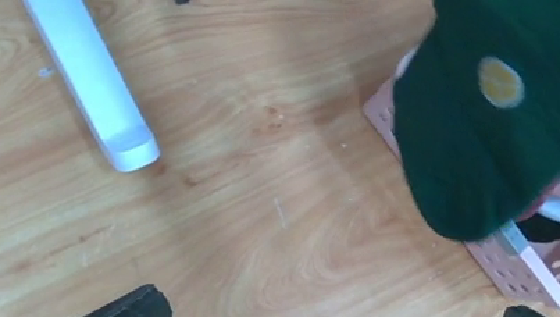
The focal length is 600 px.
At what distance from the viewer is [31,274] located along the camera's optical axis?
37.3cm

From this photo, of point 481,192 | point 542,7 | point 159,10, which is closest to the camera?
point 542,7

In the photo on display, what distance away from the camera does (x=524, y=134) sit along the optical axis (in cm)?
19.3

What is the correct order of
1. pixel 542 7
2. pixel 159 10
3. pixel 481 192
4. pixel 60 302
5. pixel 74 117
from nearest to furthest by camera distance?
pixel 542 7, pixel 481 192, pixel 60 302, pixel 74 117, pixel 159 10

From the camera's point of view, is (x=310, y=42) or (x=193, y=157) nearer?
(x=193, y=157)

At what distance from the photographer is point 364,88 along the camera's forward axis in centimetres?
46.0

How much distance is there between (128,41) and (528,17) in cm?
29.9

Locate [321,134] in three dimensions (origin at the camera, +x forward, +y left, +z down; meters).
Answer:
(0.442, -0.031, -0.017)

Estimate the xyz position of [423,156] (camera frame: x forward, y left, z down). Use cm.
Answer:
(24.0, -5.8, -0.1)

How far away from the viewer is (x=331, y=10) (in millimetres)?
465

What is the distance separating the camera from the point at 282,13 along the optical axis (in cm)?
45.4

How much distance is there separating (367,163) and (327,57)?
0.084 m

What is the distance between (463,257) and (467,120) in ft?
0.874

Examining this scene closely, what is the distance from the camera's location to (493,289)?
0.454 m

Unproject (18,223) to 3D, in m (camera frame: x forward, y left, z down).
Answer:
(0.377, 0.158, 0.040)

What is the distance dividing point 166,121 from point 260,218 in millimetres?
91

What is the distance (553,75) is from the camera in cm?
17.8

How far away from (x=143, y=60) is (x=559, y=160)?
0.983ft

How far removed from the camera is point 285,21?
45.3 cm

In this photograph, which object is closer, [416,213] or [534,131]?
[534,131]

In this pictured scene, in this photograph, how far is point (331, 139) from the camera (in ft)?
1.454

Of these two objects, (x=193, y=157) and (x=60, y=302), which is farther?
(x=193, y=157)

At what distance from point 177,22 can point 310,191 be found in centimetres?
14.7
